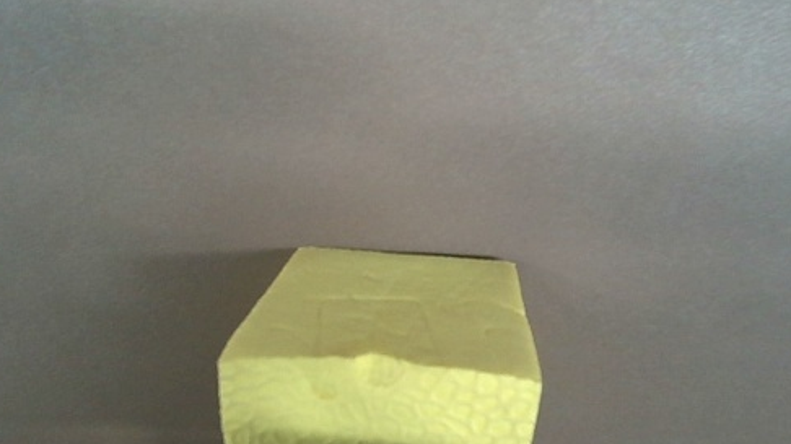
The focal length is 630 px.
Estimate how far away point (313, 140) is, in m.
0.16
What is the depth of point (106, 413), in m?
0.18
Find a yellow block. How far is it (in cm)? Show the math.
Location: (378, 378)
Endpoints: (223, 431), (533, 431)
Span in pixels = 533 - 223 = 310 px
Real span ~ 5.9 cm
Depth = focal length * real span / span in pixels = 630 * 5.9 / 310 = 12.0 cm
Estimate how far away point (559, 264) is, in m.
0.18
